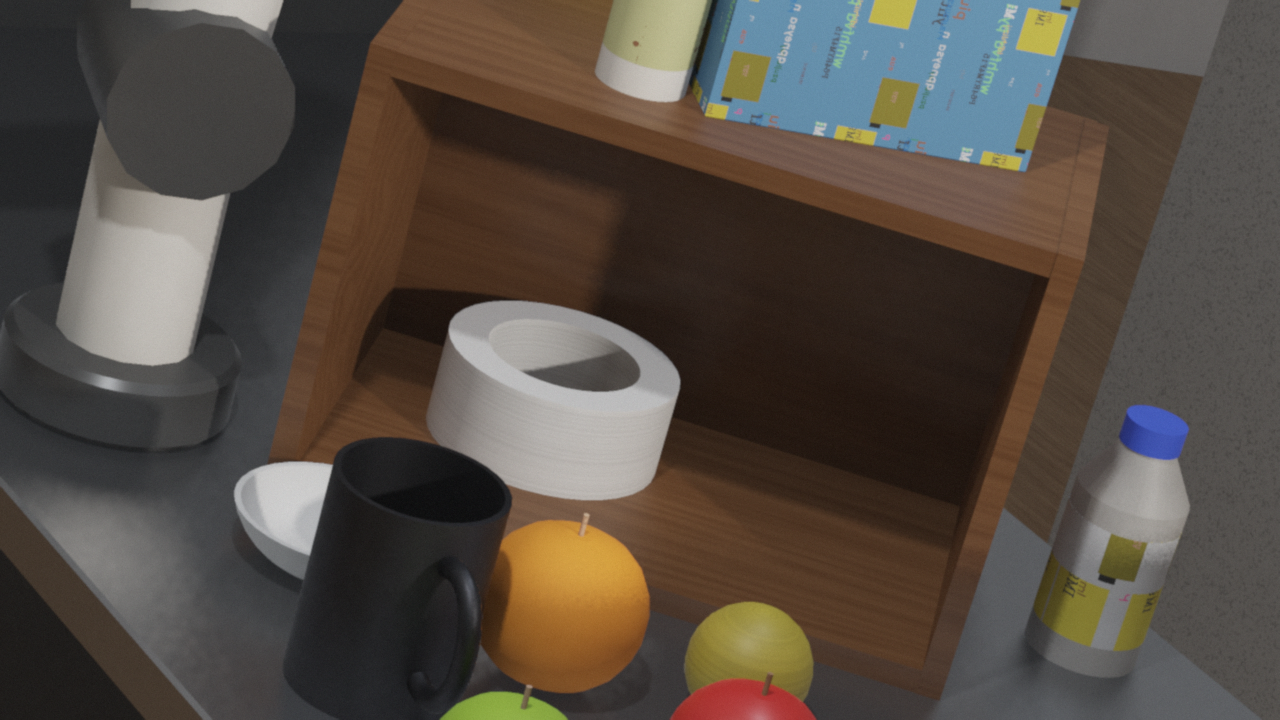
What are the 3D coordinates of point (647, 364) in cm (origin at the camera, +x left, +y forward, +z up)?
(-0.4, 195.9, -0.2)

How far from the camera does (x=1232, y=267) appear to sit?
13.126 feet

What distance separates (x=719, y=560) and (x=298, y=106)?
1.775 ft

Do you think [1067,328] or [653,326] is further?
[1067,328]

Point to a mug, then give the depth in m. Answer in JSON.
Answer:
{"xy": [396, 581], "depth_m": 1.664}

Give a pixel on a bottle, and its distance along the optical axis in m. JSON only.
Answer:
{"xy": [1113, 549], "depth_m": 1.885}

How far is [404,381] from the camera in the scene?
1985mm

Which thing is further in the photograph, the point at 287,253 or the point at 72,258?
the point at 287,253

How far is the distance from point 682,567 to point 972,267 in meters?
0.224

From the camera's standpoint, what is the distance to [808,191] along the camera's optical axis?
1.769 meters

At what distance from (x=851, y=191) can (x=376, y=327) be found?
0.337 meters

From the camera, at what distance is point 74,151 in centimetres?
217.3

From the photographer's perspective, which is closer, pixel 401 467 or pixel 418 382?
pixel 401 467

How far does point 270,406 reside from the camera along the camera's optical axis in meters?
1.949

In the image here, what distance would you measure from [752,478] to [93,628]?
38.7cm

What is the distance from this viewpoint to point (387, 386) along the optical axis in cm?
197.5

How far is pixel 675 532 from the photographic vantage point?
6.265 ft

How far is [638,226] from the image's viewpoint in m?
1.994

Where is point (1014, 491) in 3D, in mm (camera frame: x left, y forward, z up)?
(-415, 4442, -146)
